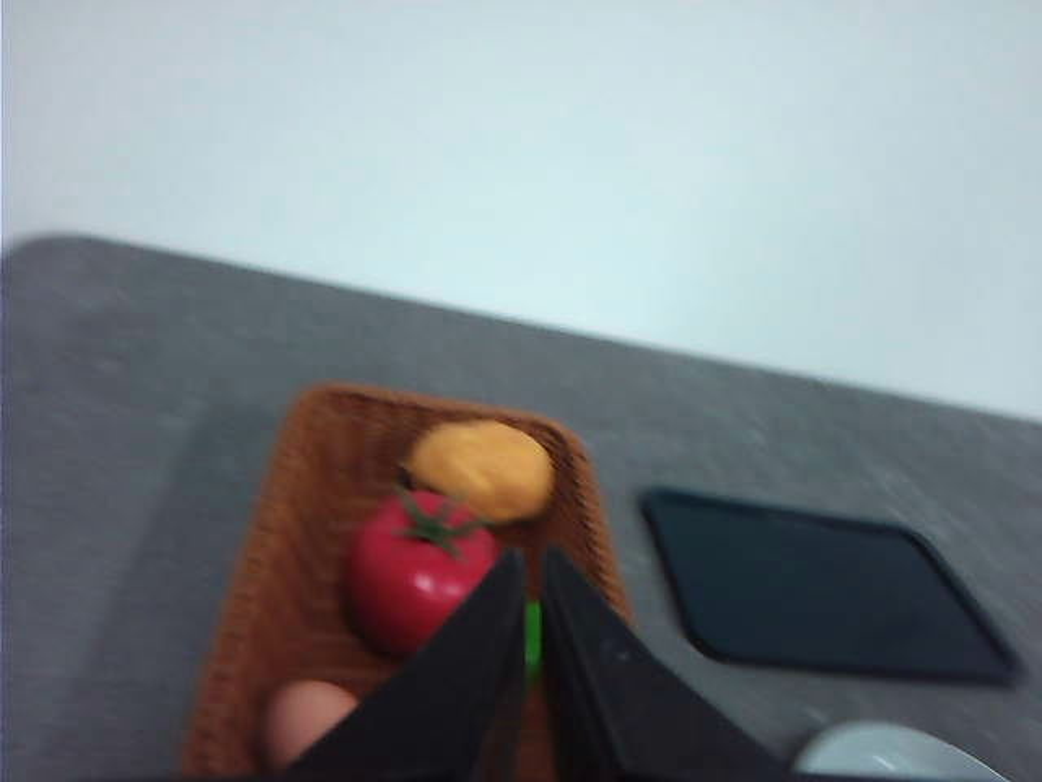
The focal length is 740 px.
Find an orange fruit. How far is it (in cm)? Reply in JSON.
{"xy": [481, 466], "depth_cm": 45.6}
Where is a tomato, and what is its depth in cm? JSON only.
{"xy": [415, 567], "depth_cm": 36.1}
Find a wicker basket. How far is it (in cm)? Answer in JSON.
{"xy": [302, 540], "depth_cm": 41.0}
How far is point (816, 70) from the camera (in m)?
0.708
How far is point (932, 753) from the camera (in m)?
0.433
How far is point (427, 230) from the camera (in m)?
0.753
